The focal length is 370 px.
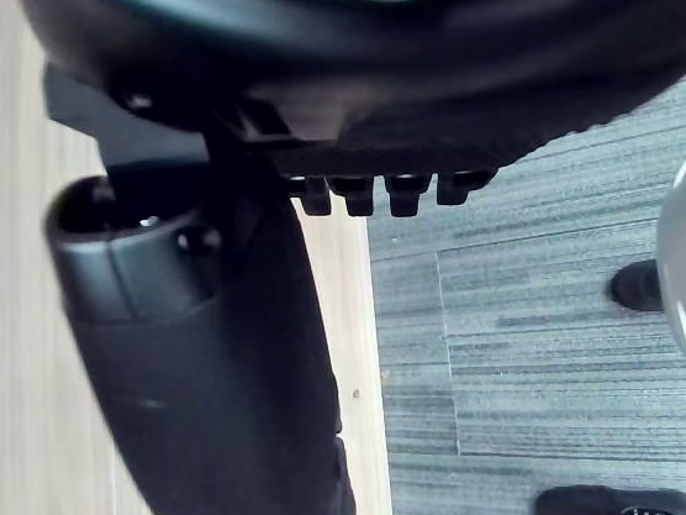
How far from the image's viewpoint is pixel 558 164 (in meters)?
0.529

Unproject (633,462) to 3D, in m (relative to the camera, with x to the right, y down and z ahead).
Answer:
(0.377, 0.266, 0.458)

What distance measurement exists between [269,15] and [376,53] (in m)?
0.013

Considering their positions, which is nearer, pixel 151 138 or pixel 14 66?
pixel 151 138

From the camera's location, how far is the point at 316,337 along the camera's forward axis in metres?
0.078

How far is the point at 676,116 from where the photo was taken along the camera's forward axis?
1.560 ft

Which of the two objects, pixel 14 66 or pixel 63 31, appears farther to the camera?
pixel 14 66

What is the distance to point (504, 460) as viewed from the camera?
52.0 cm

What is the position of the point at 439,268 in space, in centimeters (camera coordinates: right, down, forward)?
(15.4, 1.7, 58.4)

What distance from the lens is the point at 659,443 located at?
44.9cm

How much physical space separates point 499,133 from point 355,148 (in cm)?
2.4

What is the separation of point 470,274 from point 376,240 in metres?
0.164

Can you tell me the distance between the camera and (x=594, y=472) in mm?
475

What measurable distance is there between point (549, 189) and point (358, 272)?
0.310 meters

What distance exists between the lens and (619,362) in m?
0.475

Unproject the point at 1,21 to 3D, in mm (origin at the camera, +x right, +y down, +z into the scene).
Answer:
(-256, -177, 285)

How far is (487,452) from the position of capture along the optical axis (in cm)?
53.0

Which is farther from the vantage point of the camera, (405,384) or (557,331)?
(405,384)

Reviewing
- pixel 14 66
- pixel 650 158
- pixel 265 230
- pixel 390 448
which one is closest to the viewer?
pixel 265 230

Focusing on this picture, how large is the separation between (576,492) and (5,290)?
0.648 meters

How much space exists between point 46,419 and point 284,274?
9.46 inches

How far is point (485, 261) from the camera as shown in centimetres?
55.7

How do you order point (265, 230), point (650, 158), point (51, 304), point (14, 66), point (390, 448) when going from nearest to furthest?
point (265, 230) < point (51, 304) < point (14, 66) < point (650, 158) < point (390, 448)
